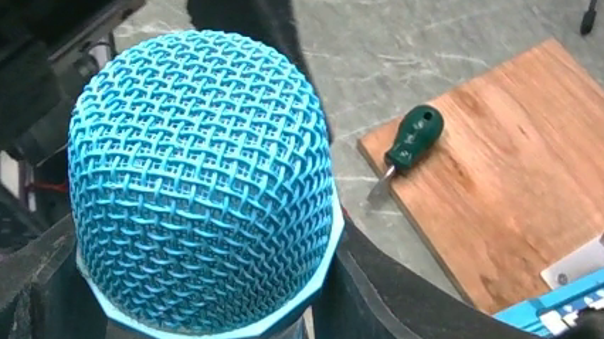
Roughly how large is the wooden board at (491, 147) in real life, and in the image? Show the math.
Physical size ≈ 16.7 cm
Opposite edges: (443, 95), (582, 243)
Apparent size = √((582 − 443)² + (243 − 95)²) = 203 px
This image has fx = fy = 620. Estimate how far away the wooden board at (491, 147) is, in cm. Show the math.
Distance = focal length × physical size / apparent size = 620 × 16.7 / 203 = 51.0 cm
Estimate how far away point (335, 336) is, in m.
0.094
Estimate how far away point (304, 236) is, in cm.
9.7
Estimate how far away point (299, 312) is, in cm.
10.2
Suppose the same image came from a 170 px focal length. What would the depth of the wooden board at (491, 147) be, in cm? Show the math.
Distance = focal length × physical size / apparent size = 170 × 16.7 / 203 = 14.0 cm
